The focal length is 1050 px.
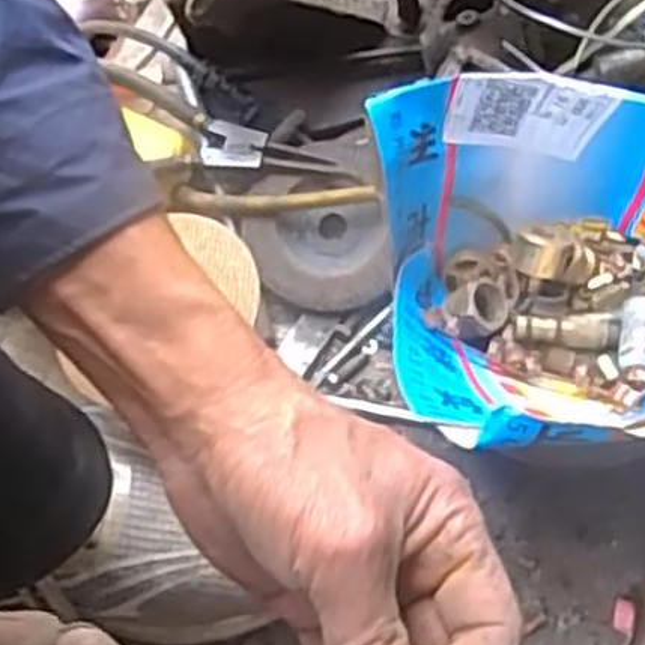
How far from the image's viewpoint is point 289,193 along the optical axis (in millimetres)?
578

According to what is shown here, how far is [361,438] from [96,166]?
4.80 inches

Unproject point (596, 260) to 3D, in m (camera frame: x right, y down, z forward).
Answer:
(0.146, -0.033, 0.548)

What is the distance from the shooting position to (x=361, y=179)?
1.919ft

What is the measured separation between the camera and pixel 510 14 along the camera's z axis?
0.566 meters

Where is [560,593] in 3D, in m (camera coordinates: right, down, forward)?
(0.115, 0.130, 0.506)

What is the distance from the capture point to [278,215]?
0.584 metres

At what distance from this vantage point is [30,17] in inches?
13.52

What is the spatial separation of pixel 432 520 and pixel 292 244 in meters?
0.274

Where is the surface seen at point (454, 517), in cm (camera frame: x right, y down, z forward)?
(4.4, 6.3, 34.5)

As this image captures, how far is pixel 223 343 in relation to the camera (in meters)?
0.342

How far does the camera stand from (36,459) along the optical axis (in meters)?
0.354

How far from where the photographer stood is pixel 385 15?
24.77 inches

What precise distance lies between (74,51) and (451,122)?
0.207 m

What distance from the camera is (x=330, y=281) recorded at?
573 millimetres

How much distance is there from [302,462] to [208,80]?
337mm
